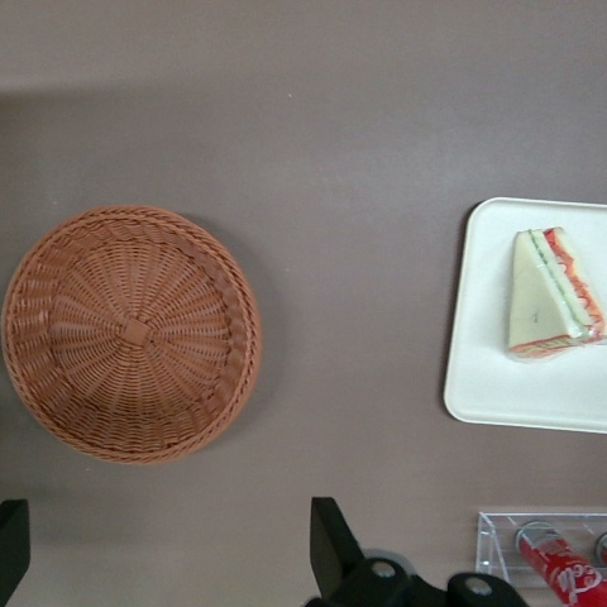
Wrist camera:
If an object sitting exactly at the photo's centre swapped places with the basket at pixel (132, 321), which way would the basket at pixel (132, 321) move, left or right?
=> Right
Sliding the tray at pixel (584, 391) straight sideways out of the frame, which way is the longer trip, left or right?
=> Left
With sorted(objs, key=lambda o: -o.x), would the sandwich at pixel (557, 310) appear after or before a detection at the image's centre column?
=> Before
